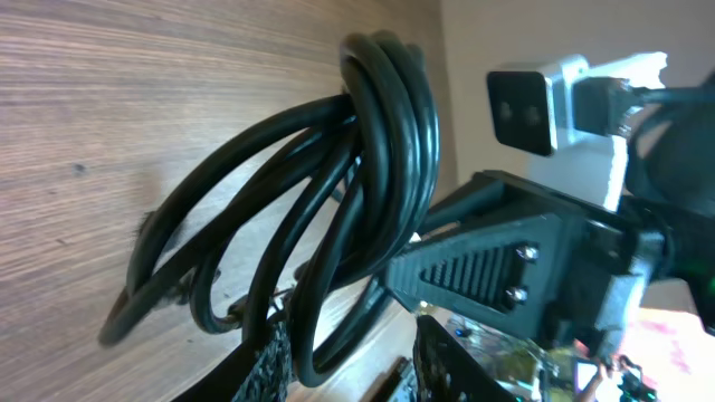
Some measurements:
the spot at pixel (135, 362) depth value (millimeters)	268
the spot at pixel (66, 256) depth value (millimeters)	234
the spot at pixel (146, 84) depth value (millimeters)	279
